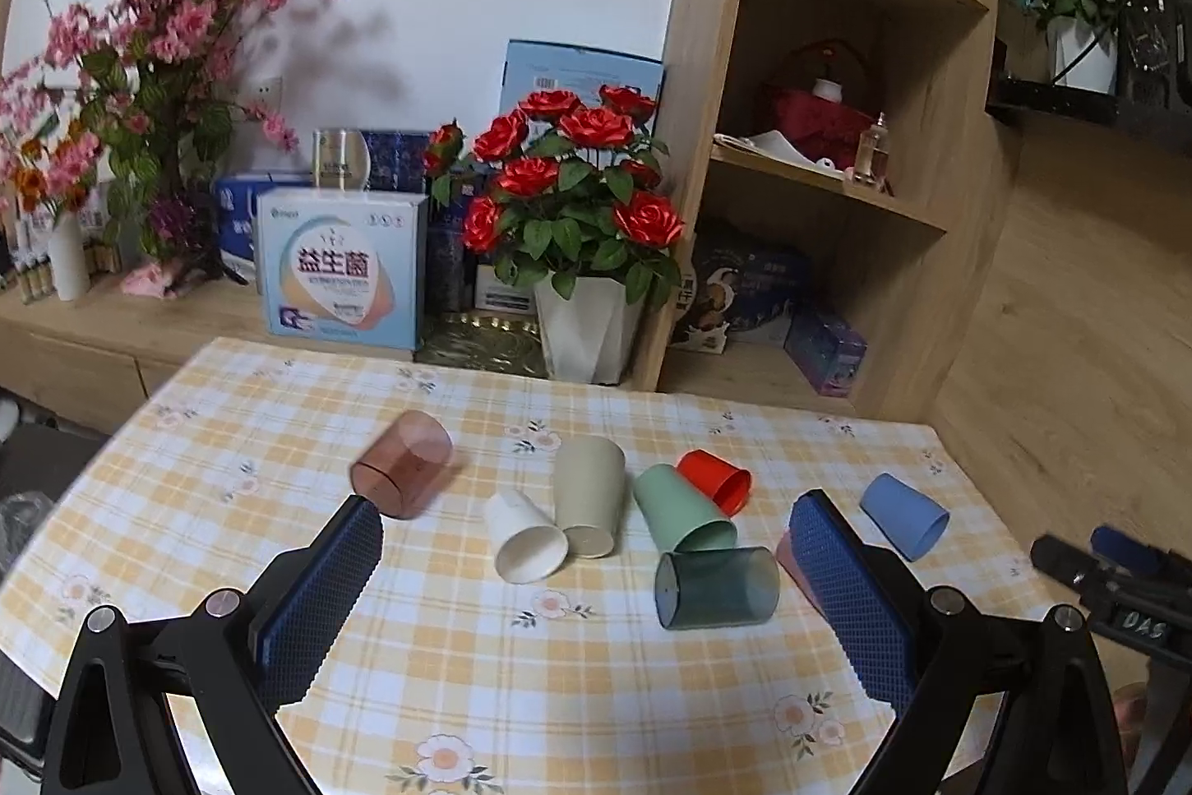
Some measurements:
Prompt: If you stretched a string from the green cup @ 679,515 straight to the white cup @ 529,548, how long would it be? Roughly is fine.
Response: Approximately 0.14 m

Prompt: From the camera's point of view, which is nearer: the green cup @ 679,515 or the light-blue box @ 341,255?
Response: The green cup

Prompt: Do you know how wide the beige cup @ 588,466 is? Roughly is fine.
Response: Approximately 0.07 m

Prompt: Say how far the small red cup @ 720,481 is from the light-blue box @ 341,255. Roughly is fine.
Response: Approximately 0.62 m

